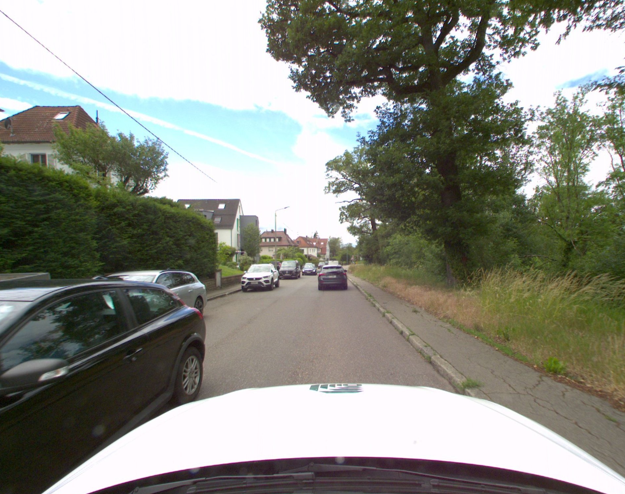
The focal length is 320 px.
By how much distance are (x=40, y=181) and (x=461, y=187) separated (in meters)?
15.2

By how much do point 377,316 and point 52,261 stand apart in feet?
28.1

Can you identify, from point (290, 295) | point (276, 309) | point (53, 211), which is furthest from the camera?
point (290, 295)

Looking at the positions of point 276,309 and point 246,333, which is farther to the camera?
point 276,309

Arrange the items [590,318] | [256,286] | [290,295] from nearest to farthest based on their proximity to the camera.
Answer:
1. [590,318]
2. [290,295]
3. [256,286]

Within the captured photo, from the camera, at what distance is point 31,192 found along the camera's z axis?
7874 mm

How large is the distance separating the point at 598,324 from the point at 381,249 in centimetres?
3501

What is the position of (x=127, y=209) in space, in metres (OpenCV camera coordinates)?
(-6.26, -1.25, 11.45)

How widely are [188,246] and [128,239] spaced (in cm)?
403

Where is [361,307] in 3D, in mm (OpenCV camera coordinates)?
(1816, 2170, 11424)

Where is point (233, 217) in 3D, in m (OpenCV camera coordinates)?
(-14.26, -5.25, 60.06)

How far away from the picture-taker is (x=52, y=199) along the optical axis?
26.9 ft

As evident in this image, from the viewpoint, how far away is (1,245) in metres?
7.20

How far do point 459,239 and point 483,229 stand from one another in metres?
1.14

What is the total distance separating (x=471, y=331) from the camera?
622 cm

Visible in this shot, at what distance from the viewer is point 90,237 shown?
9.72 m

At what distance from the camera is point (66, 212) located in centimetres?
881

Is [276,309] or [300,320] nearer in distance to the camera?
[300,320]

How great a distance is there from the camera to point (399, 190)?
12857 millimetres

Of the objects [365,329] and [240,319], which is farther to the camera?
[240,319]

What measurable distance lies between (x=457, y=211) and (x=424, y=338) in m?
8.66

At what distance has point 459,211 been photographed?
43.5 feet

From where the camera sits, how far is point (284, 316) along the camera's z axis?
987 cm
